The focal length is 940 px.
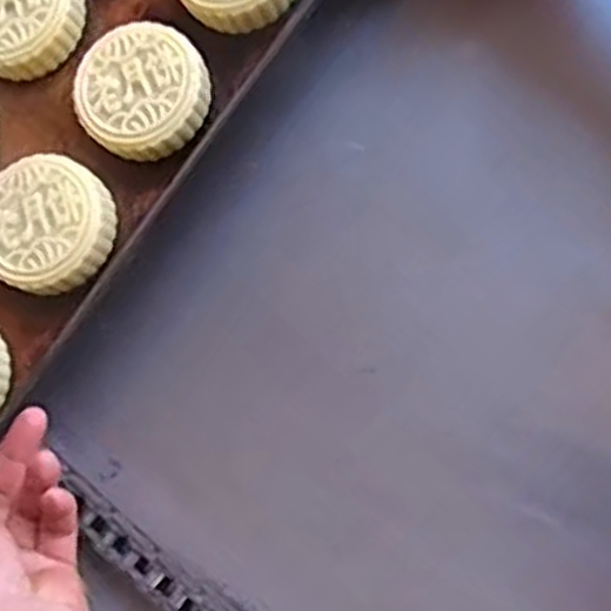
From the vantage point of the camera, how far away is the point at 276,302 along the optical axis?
49.8 cm

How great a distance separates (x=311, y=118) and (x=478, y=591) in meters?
0.261

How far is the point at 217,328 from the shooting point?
19.90 inches

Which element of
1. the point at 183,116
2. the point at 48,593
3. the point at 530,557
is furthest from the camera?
the point at 183,116

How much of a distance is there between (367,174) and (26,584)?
26.0 cm

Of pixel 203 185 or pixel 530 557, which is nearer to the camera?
pixel 530 557

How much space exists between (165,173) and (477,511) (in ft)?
0.787

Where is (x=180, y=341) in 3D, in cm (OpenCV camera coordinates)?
(-6.8, 1.9, 50.9)

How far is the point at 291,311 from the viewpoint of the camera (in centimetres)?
49.5

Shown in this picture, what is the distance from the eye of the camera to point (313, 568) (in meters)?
0.465

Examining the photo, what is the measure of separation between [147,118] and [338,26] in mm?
121

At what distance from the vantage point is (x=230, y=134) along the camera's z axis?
52.4cm

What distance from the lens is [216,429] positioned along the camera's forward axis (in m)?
0.495

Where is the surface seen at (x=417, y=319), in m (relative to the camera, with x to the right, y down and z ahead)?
(0.057, 0.007, 0.477)

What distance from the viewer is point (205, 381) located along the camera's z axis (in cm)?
50.1

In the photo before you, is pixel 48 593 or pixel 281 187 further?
pixel 281 187

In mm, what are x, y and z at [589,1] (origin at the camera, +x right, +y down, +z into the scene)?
(148, -158, 480)

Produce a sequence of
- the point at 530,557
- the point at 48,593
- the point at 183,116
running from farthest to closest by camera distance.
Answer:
1. the point at 183,116
2. the point at 530,557
3. the point at 48,593

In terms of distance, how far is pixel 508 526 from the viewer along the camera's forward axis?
445mm

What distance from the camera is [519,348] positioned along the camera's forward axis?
457mm

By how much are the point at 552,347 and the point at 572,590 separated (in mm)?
112

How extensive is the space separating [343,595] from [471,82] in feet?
0.876
